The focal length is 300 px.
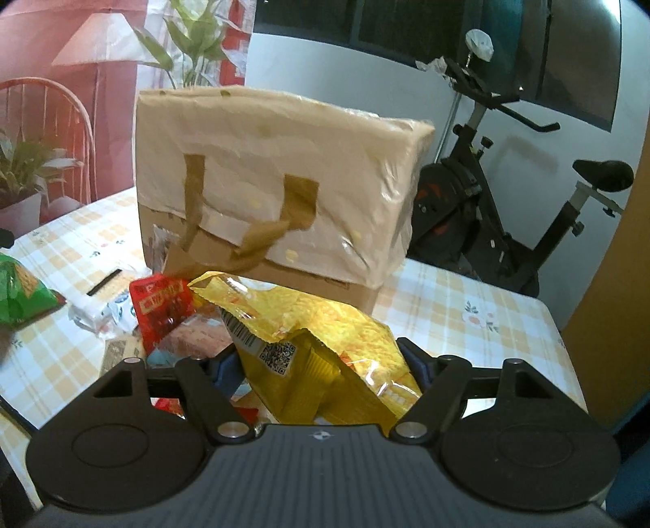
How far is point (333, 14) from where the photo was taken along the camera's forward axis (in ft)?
3.61

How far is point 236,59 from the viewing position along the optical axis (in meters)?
0.73

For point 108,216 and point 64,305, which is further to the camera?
point 108,216

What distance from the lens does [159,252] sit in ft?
1.05

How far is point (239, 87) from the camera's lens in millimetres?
201

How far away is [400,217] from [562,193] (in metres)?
1.22

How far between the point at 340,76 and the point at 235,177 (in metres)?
1.22

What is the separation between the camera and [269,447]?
0.166ft

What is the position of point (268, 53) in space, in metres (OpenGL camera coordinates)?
(-0.211, 0.864, -0.981)

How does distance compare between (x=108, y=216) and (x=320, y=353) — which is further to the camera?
(x=108, y=216)

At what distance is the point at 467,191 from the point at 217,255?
1.15 metres

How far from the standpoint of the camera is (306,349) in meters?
0.11

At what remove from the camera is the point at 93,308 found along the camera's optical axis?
252mm

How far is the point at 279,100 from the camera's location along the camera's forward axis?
192 mm

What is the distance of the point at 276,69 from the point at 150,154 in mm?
1033

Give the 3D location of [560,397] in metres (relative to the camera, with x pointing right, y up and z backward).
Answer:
(0.065, -0.035, -0.057)

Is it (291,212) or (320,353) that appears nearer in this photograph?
(320,353)

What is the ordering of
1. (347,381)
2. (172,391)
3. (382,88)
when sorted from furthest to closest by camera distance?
1. (382,88)
2. (347,381)
3. (172,391)

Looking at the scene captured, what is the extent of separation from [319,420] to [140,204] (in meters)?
0.32

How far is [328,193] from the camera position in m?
0.21

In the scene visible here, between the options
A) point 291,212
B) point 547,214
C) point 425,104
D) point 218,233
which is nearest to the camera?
point 291,212

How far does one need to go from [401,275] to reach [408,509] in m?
0.43

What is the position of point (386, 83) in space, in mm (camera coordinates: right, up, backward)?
(314, 896, -1247)
